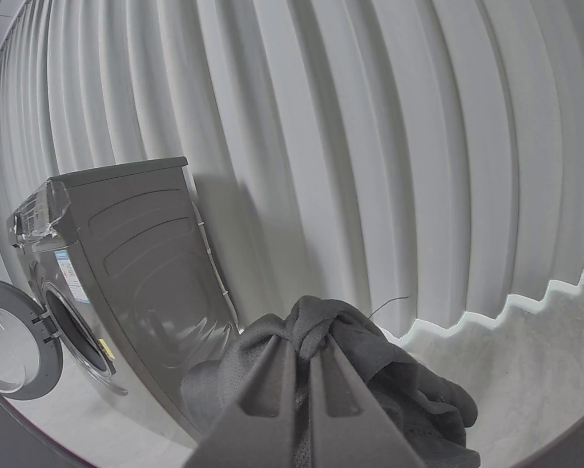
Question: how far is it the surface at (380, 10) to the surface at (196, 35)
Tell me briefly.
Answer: The surface at (380, 10) and the surface at (196, 35) are 66.6 centimetres apart.

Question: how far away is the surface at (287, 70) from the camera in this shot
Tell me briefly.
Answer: From where the picture was taken, the surface at (287, 70) is about 61.8 centimetres away.

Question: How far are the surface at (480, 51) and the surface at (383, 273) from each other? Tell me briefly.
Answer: From the surface at (480, 51) to the surface at (383, 273) it is 80.5 centimetres.

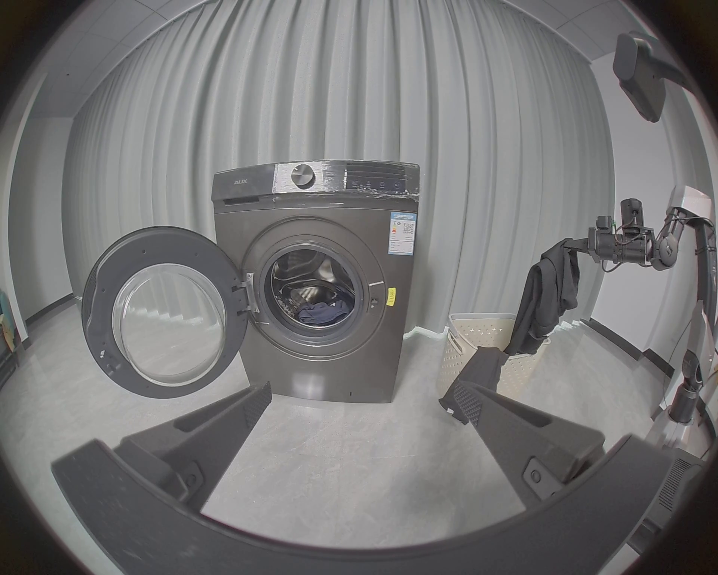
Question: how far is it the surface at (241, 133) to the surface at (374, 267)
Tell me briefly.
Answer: The surface at (241, 133) and the surface at (374, 267) are 108.1 centimetres apart.

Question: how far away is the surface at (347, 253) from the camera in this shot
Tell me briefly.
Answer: From where the picture was taken, the surface at (347, 253) is about 52.3 centimetres away.

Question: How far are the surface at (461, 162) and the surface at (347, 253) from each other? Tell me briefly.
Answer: From the surface at (461, 162) to the surface at (347, 253) it is 90.0 centimetres.

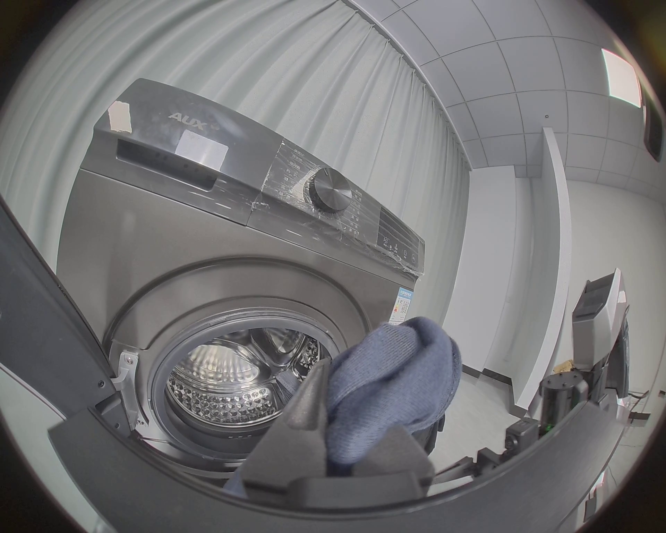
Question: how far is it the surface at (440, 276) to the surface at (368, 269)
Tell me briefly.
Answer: The surface at (440, 276) and the surface at (368, 269) are 186.2 centimetres apart.

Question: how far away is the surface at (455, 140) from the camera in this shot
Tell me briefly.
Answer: From where the picture was taken, the surface at (455, 140) is about 187.3 centimetres away.

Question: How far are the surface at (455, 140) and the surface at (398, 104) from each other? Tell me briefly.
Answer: From the surface at (455, 140) to the surface at (398, 104) it is 147.4 centimetres.

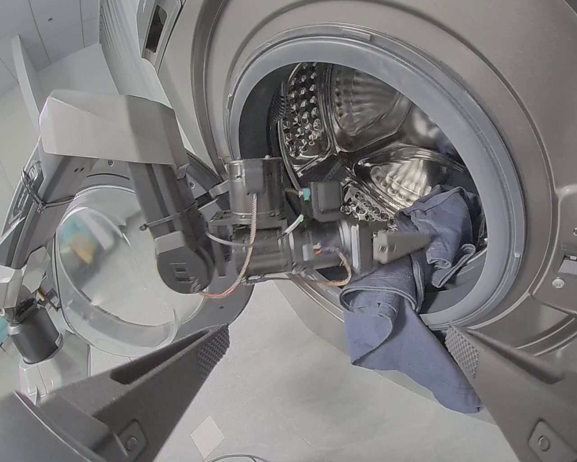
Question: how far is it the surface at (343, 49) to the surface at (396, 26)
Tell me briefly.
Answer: The surface at (343, 49) and the surface at (396, 26) are 3.3 centimetres apart.

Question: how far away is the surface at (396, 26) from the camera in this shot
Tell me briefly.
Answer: From where the picture was taken, the surface at (396, 26) is about 8.1 centimetres away.

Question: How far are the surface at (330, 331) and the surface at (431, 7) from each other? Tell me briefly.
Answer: From the surface at (330, 331) to the surface at (431, 7) it is 54.7 centimetres.

